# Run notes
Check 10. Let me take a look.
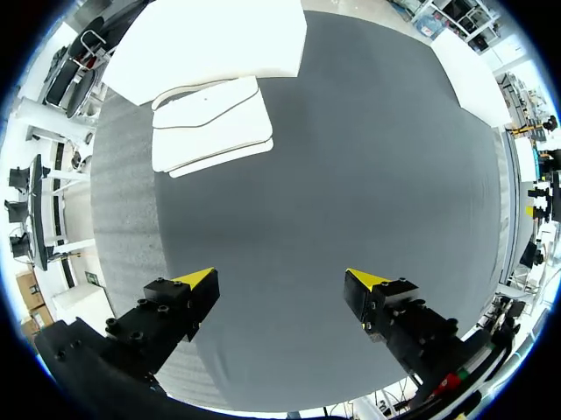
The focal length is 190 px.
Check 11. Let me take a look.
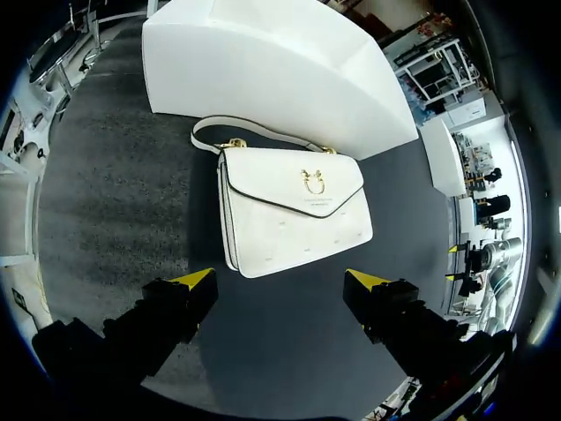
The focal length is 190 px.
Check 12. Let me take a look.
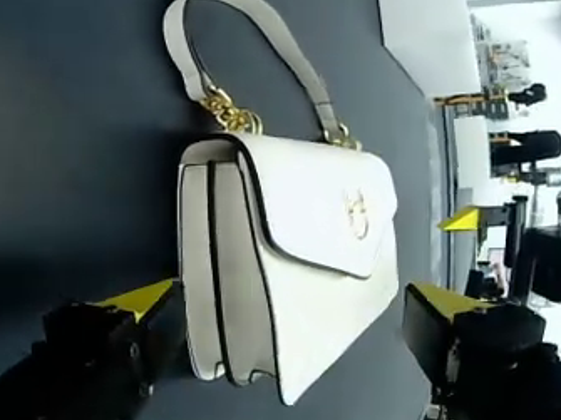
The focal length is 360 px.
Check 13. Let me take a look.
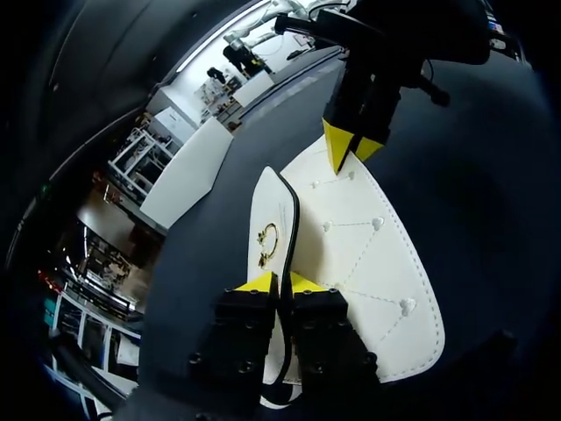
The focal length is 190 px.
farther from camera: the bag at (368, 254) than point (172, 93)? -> no
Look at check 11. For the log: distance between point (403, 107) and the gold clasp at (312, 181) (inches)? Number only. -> 8.1
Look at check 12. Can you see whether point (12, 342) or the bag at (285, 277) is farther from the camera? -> bag at (285, 277)
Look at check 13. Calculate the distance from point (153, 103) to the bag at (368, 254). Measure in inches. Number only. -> 253.1
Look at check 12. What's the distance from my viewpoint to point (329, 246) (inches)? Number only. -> 8.0
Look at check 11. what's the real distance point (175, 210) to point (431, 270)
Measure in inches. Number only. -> 33.6
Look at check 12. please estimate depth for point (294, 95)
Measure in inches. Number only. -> 11.1
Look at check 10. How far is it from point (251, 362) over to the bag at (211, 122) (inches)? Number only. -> 20.1
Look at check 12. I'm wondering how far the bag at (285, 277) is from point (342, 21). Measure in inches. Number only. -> 13.2
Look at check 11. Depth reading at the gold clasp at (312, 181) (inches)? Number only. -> 8.3
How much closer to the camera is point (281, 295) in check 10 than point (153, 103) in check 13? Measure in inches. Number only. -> 144.7
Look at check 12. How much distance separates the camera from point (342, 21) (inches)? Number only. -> 14.7
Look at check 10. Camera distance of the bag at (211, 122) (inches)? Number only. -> 9.7
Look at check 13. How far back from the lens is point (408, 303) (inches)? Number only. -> 2.5
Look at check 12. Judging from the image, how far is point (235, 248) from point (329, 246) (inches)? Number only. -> 2.4
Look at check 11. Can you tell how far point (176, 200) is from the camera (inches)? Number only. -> 7.8
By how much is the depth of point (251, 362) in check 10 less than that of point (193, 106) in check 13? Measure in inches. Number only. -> 178.8
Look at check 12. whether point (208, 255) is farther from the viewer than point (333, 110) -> no
